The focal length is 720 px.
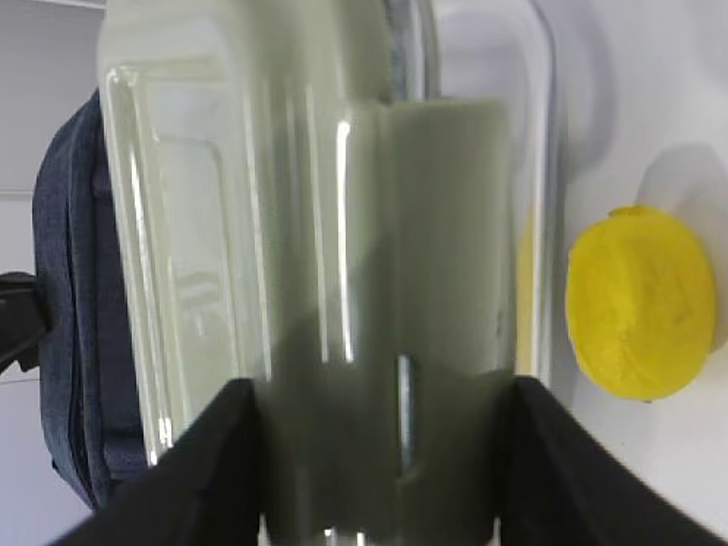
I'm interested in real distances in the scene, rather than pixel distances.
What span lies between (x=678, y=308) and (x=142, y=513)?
0.669 feet

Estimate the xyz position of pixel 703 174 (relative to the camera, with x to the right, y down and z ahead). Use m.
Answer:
(0.125, -0.036, 0.263)

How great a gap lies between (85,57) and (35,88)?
0.363 ft

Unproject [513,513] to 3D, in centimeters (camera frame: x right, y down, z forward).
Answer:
(2.2, 3.5, 10.4)

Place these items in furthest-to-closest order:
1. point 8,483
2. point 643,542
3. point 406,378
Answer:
point 8,483 > point 406,378 > point 643,542

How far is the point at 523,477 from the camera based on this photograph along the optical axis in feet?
0.319

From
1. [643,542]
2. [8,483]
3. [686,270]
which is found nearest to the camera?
[643,542]

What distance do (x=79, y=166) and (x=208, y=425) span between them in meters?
0.220

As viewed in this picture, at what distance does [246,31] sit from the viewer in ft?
0.323

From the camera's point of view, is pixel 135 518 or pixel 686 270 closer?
pixel 135 518

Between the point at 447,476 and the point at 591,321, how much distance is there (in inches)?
6.49

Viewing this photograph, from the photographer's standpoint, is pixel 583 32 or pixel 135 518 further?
pixel 583 32

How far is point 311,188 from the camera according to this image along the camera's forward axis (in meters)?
0.095

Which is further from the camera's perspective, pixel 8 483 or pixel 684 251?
pixel 8 483

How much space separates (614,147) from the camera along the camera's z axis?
301 mm

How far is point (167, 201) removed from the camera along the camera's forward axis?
0.138 m

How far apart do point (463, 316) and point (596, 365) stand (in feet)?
0.565

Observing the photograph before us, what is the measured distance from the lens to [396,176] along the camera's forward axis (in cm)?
9.0

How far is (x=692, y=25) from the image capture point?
0.266 m

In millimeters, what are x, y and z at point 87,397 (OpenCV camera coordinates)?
(-105, 47, 278)

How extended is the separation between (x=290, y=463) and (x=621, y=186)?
0.233 metres

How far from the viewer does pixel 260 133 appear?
96 millimetres

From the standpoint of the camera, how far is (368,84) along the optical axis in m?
0.090
